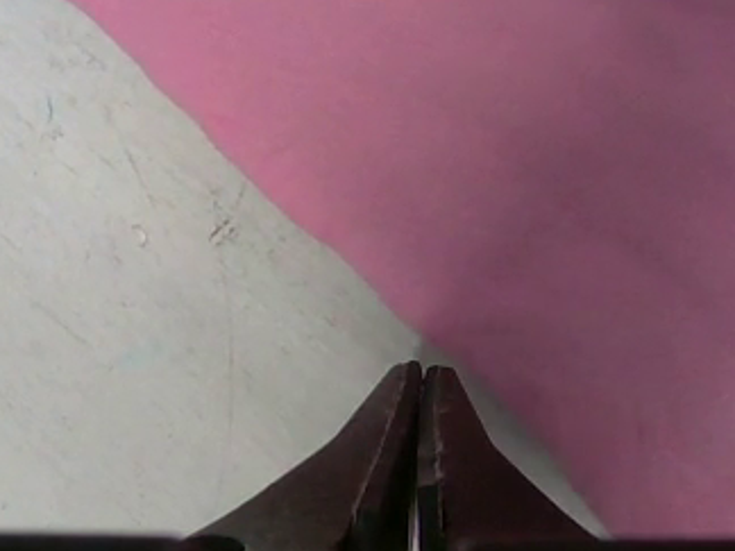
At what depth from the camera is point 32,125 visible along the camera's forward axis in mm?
177

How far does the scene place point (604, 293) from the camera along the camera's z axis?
130 mm

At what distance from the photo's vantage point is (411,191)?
0.459ft

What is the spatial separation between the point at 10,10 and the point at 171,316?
2.47 inches

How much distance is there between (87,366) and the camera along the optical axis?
0.643 feet

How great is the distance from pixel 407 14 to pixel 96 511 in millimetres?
144

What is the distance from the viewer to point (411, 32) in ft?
0.427

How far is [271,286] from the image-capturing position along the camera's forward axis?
163 mm

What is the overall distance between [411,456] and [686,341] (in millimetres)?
45

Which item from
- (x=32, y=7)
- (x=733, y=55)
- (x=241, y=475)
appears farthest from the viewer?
(x=241, y=475)

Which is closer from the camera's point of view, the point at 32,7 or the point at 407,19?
the point at 407,19

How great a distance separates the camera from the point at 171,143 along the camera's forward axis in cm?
16.1

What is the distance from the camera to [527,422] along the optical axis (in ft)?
0.478

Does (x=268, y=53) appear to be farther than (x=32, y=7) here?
No

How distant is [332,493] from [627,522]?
0.072 m

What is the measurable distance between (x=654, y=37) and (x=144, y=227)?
0.333 feet

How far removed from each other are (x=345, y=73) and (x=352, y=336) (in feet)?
0.152

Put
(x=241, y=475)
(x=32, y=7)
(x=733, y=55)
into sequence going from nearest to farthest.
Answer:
1. (x=733, y=55)
2. (x=32, y=7)
3. (x=241, y=475)

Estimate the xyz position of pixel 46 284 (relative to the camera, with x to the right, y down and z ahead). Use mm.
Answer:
(-66, 2, 192)

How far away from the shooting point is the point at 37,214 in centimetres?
18.5

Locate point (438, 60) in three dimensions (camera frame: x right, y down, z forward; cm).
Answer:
(1.1, -3.1, 13.0)

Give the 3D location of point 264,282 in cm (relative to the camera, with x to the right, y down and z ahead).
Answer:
(-1.8, 0.1, 16.3)

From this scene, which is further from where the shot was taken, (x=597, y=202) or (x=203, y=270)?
(x=203, y=270)
